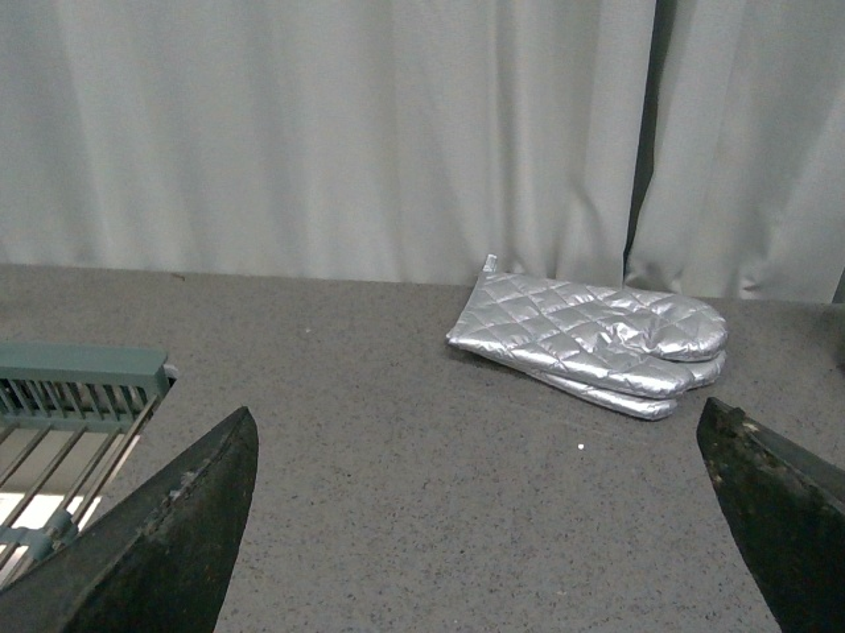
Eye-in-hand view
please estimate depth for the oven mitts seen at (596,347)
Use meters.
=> 0.494 m or so.
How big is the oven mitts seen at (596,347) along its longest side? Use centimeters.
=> Best guess, 25.0 cm.
